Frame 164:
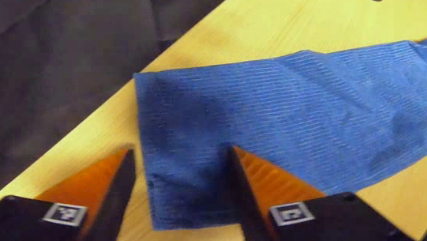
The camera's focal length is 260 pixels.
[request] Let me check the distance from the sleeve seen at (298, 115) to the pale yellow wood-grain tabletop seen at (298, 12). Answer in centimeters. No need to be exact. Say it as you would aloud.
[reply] Thirteen centimetres.
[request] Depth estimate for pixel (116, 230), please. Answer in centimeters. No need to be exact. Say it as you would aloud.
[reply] Eleven centimetres.
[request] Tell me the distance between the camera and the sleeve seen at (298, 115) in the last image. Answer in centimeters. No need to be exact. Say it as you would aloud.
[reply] Eighteen centimetres.
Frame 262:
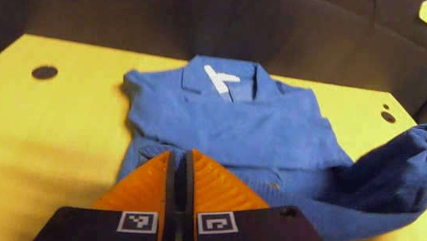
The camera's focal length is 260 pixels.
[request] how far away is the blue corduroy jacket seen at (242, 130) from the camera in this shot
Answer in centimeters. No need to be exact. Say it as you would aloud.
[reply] Thirty-nine centimetres.
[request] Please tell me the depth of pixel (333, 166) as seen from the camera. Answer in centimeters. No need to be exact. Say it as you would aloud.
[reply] Thirty-seven centimetres.
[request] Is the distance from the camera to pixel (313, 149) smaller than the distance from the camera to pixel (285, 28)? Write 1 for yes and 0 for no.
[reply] 1
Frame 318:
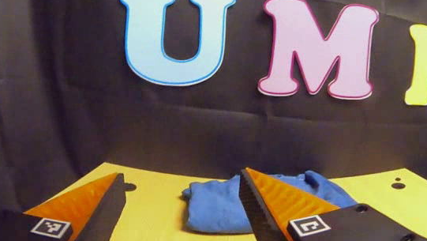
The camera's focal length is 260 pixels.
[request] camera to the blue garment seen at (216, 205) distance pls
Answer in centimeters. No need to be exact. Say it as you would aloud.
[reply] Fifty-three centimetres.
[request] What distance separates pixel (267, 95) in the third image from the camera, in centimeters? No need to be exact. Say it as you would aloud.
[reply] Sixty-six centimetres.
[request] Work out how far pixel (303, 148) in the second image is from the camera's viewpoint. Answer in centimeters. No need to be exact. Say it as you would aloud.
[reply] Thirty-eight centimetres.
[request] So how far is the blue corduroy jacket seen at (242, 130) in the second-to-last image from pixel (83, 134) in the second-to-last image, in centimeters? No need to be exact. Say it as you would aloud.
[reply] Twenty-four centimetres.
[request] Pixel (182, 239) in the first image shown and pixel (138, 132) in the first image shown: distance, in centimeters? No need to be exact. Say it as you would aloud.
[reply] Eight centimetres.
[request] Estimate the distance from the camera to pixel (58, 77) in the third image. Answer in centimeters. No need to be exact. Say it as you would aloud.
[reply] Sixty-eight centimetres.
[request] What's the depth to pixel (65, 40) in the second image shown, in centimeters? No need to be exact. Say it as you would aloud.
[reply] Forty-six centimetres.
